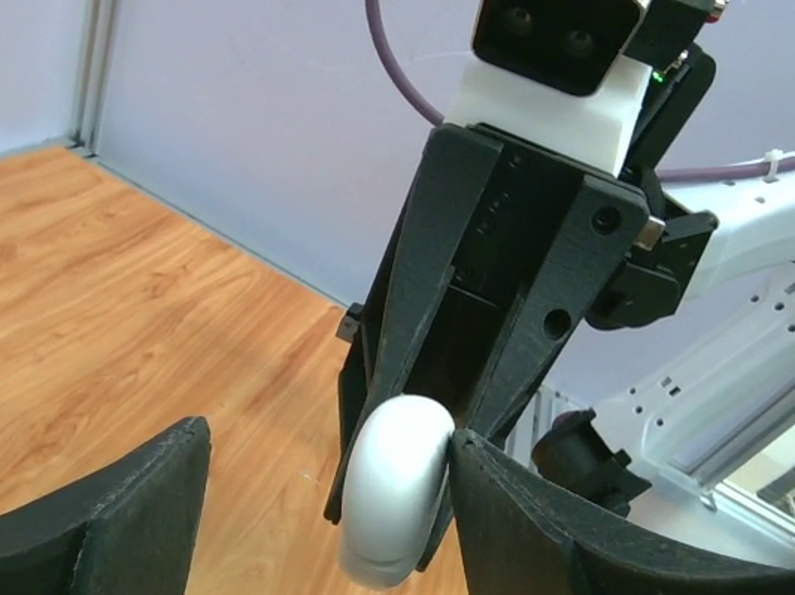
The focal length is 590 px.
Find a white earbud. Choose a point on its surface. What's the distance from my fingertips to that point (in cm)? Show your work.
Where the fingertips would meet: pixel (324, 435), depth ≈ 14.9 cm
White earbud: pixel (396, 473), depth ≈ 13.5 cm
Forward = object depth - fingertip depth = 13.5 - 14.9 = -1.4 cm
Right of the fingertips ≈ 1.7 cm
Down from the fingertips ≈ 0.7 cm
Distance = √(forward² + right² + down²) = √((-1.4)² + 1.7² + 0.7²) = 2.3 cm
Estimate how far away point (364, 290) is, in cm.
85.8
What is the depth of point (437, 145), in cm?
17.5
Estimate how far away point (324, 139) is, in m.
0.77
